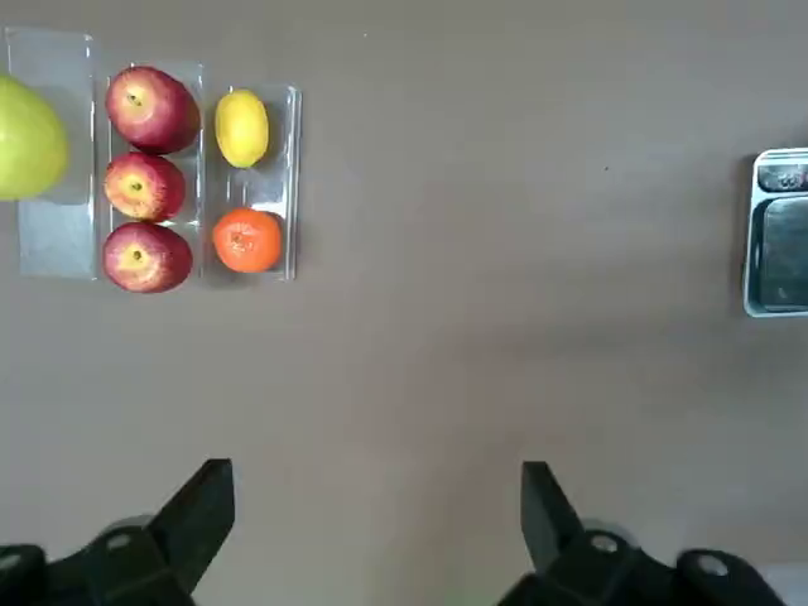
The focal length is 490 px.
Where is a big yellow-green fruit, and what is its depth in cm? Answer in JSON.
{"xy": [32, 140], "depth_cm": 40.7}
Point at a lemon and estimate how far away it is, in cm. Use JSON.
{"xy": [241, 128], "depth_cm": 53.1}
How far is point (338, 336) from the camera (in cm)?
64.5
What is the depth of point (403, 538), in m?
0.688
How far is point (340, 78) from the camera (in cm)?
59.5
